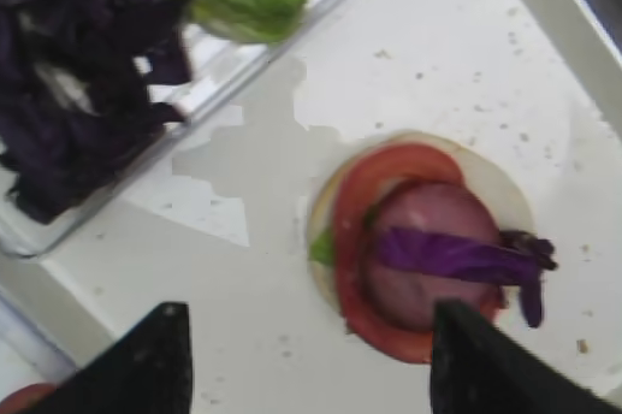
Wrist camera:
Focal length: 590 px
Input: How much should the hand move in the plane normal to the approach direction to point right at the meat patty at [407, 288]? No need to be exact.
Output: right 4 cm, down 4 cm
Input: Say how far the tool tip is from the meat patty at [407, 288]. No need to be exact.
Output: about 12 cm
